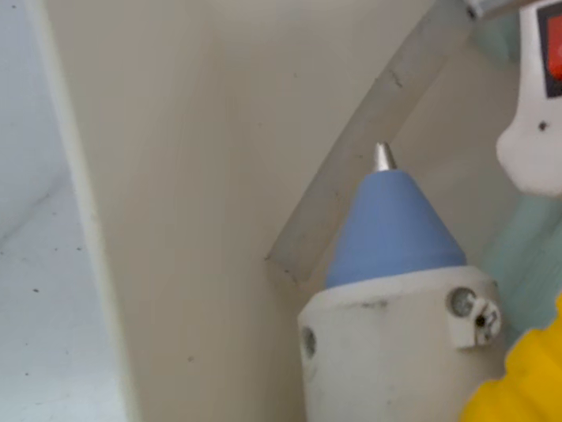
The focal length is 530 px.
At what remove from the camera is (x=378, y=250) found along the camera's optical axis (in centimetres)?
9.4

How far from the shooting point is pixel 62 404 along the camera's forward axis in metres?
0.177

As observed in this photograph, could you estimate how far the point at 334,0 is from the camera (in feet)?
0.488

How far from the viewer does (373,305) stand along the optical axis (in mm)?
90

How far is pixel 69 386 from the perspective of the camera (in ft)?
0.579

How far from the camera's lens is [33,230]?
17.6cm

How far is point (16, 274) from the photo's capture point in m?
0.178

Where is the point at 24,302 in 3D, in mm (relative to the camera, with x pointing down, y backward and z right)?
(22, -178, -64)

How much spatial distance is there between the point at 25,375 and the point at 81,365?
0.047 feet

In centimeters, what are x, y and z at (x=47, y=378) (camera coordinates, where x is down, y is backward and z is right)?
(4.2, -17.8, -5.8)

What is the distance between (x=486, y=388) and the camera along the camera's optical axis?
0.068 metres

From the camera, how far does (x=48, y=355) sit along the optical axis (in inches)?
6.98

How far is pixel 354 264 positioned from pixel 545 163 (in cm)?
3.7

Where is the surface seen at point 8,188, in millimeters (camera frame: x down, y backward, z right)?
(-6, -177, -67)
